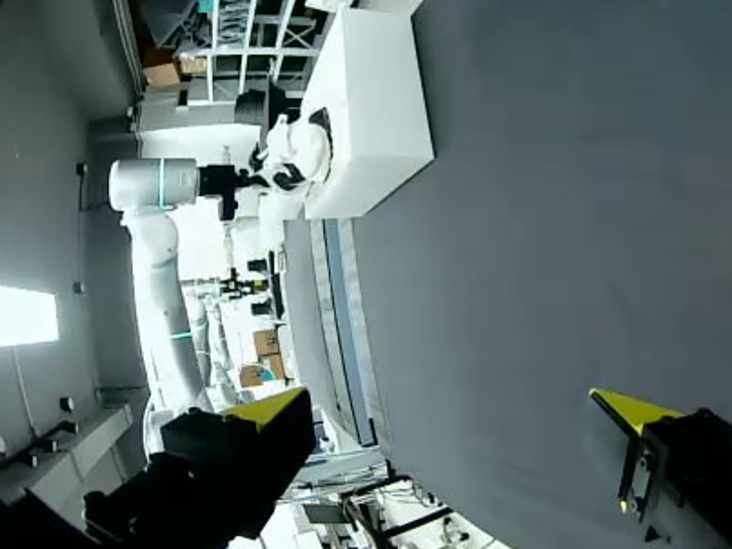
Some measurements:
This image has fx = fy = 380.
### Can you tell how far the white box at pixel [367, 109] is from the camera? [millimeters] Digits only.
546

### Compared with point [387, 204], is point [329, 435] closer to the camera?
no

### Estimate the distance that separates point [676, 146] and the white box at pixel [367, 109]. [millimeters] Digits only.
437

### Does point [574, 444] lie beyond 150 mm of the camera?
yes

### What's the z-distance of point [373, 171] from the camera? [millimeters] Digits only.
613

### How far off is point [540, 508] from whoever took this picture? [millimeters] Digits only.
421

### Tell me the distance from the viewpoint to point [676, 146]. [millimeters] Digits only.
216

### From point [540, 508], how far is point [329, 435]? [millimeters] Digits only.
2518

